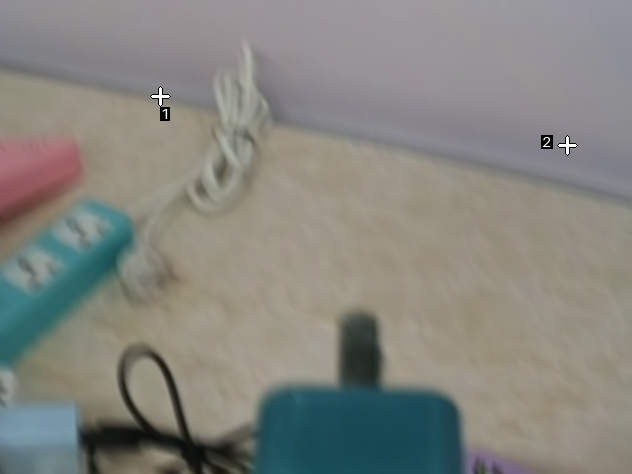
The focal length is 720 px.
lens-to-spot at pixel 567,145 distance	614 mm
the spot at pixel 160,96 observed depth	726 mm
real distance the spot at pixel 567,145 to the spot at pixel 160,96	402 mm
